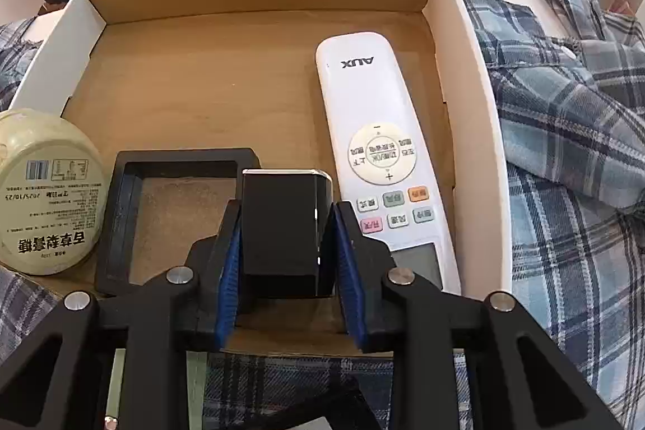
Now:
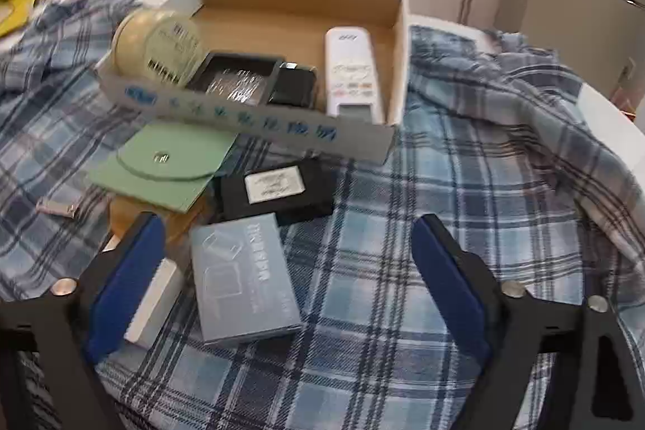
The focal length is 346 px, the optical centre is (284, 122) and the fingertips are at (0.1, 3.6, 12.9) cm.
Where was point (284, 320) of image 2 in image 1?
out of view
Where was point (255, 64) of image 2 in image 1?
[203, 166]
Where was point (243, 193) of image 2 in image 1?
out of view
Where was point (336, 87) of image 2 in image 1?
[365, 206]
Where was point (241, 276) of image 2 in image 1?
out of view
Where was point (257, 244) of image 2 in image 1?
out of view
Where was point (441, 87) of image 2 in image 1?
[525, 137]
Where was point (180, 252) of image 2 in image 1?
out of view
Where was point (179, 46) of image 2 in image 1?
[54, 190]
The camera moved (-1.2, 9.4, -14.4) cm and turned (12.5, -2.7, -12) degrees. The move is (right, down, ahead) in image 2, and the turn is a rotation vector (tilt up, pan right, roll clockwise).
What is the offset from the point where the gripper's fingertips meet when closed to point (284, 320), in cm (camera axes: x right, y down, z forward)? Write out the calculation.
Same point in image 1: out of view, so can't triangulate
Estimated depth ≈ 13.8 cm
Right of the camera ≈ 0.0 cm
Down from the camera ≈ 9.0 cm
From the fingertips = (right, down, depth) - fingertips = (0.0, 9.0, 13.8) - (0.1, 3.6, 12.9) = (-0.1, 5.4, 0.9) cm
Between the fingers? no
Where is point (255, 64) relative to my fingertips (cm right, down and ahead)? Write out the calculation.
Same point in image 1: (203, 166)
Lens distortion: small
Corrected for the turn = (203, 166) rotated by (-12.5, 2.7, 12) degrees = (201, 227)
Disparity in y = 227 - 64 = 163 px
Pixels from centre = 227 - 122 = 105 px
Depth = (focal length * move down - pixels from centre * move ahead) / disparity = (346 * 9.4 - 105 * (-14.4)) / 163 = (3252.4 - (-1512)) / 163 = 4764.4 / 163 = 29.2 cm
Right of the camera = (x - centre x) * depth / focal length = (255 - 284) * 29.2 / 346 = -2.4 cm
Down from the camera = (y - centre y) * depth / focal length = (64 - 122) * 29.2 / 346 = -4.9 cm
From the fingertips = (right, down, depth) - fingertips = (-2.4, -4.9, 29.2) - (0.1, 3.6, 12.9) = (-2.5, -8.5, 16.3) cm
Between the fingers? no
